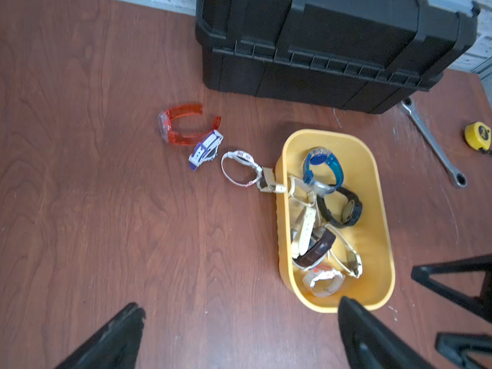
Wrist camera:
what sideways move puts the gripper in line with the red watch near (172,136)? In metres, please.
Left by 0.111 m

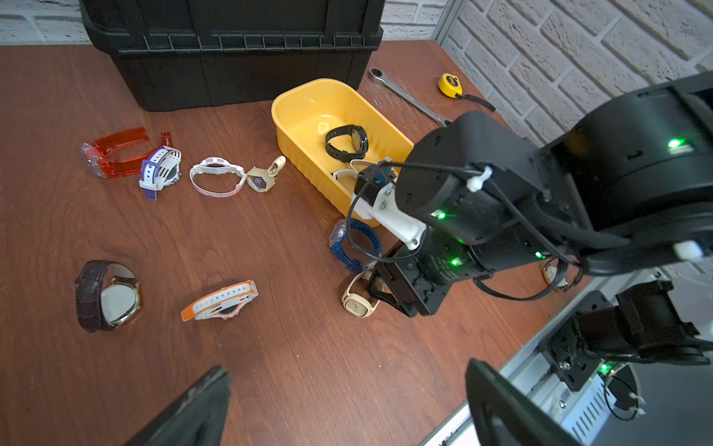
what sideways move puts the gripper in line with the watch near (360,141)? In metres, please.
Right by 0.014 m

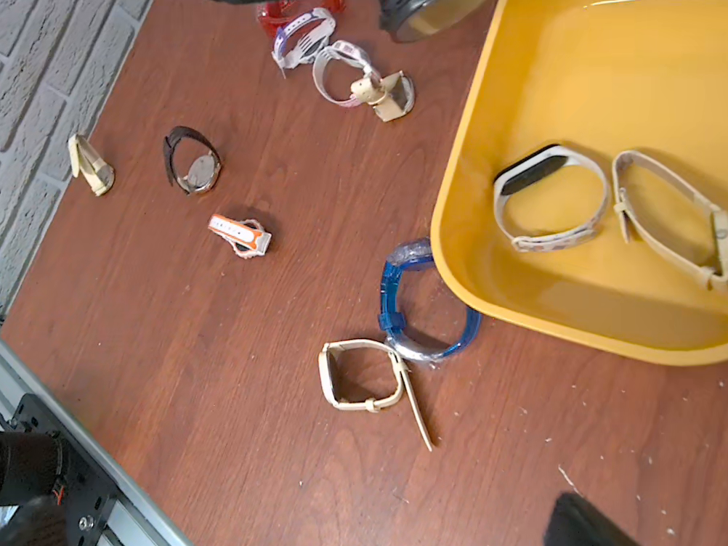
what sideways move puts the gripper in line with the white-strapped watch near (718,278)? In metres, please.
Right by 0.208 m

